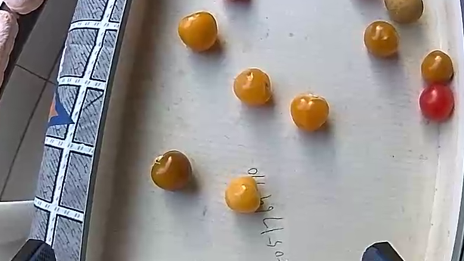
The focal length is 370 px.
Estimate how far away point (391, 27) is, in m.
0.20
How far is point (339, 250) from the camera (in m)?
0.20
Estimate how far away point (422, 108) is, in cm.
20.3
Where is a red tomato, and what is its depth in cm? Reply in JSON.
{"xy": [435, 102], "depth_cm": 19.4}
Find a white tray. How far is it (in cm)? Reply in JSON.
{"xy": [386, 175], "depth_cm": 20.8}
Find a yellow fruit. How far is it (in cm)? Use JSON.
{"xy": [197, 30], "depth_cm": 21.2}
